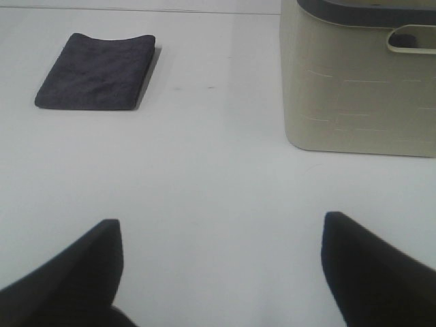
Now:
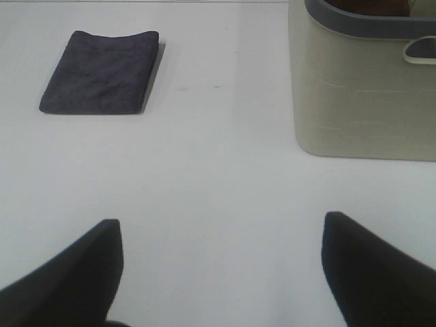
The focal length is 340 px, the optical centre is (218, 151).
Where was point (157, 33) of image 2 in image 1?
[153, 36]
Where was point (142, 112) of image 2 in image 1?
[137, 108]
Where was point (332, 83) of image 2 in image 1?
[321, 73]
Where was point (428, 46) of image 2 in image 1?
[409, 37]
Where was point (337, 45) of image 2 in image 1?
[325, 34]
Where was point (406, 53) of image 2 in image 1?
[389, 42]
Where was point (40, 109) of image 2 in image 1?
[35, 104]
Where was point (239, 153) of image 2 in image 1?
[231, 148]
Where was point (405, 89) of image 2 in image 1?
[389, 80]
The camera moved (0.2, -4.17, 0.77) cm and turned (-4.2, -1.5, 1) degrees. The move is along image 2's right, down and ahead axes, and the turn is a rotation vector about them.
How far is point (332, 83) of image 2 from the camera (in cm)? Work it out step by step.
In image 1: (321, 73)
Lens distortion: small
Corrected for the turn = (321, 73) rotated by (4.2, 1.5, -1) degrees = (331, 44)
Shift in y = 44 - 83 = -39 px
Pixels from centre = 44 - 151 = -107 px
Depth = (focal length * move down - pixels from centre * move ahead) / shift = (340 * (-4.17) - (-107) * 0.77) / (-39) = (-1417.8 - (-82.39)) / (-39) = -1335.41 / (-39) = 34.2 cm
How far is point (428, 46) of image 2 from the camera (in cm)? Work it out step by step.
In image 1: (409, 37)
Lens distortion: small
Corrected for the turn = (409, 37) rotated by (4.2, 1.5, -1) degrees = (424, 3)
Shift in y = 3 - 46 = -43 px
Pixels from centre = 3 - 151 = -148 px
Depth = (focal length * move down - pixels from centre * move ahead) / shift = (340 * (-4.17) - (-148) * 0.77) / (-43) = (-1417.8 - (-113.96)) / (-43) = -1303.84 / (-43) = 30.3 cm
